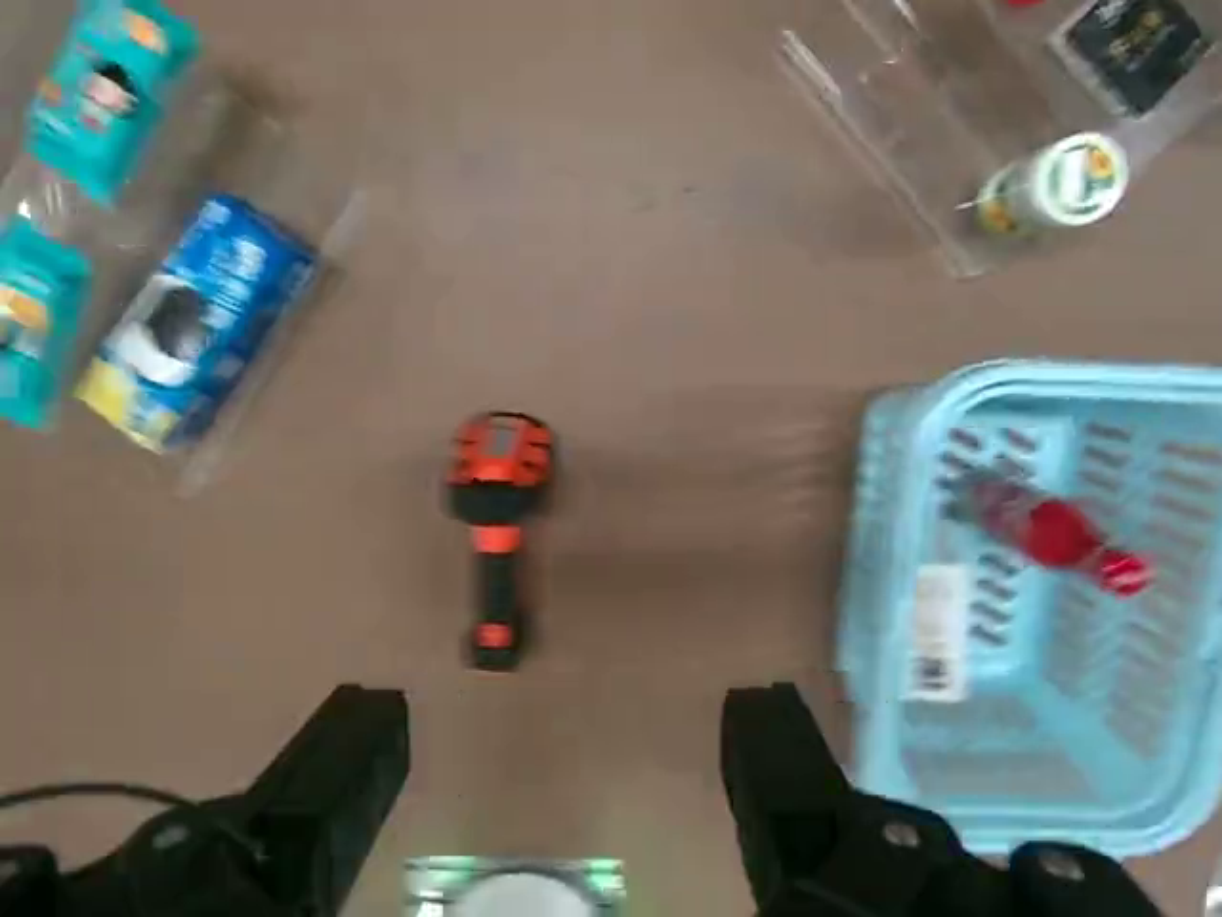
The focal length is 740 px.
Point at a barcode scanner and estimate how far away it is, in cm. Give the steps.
Pixel: (499, 482)
Edge pixels: (471, 664), (510, 413)
Apparent span = √((510 - 471)² + (664 - 413)²) = 254 px
Actual span ≈ 19.7 cm
Depth = focal length · actual span / apparent span = 740 · 19.7 / 254 = 57.4 cm
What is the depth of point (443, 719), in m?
0.662
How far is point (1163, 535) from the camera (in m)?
0.502
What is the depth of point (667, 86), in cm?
54.7
